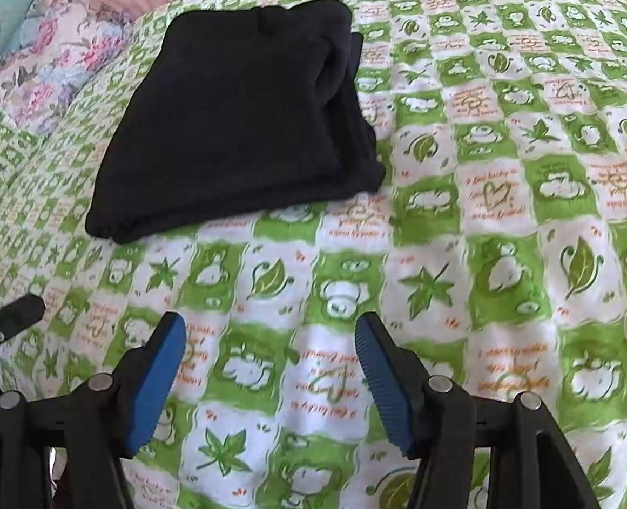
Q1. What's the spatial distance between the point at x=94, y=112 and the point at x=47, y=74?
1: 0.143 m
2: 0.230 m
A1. 2

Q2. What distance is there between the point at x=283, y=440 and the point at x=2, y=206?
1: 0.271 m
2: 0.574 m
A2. 2

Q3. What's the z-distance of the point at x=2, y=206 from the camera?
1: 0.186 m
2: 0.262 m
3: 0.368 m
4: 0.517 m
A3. 3

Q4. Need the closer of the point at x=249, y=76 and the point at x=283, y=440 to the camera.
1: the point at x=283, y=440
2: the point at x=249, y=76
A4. 1

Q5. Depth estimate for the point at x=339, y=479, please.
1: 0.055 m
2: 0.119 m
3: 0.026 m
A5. 2

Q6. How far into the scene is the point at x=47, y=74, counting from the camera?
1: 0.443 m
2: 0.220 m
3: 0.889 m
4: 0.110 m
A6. 1

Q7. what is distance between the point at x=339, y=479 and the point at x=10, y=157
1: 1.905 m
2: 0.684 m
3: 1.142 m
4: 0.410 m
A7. 2

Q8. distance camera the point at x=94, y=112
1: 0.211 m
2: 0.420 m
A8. 2

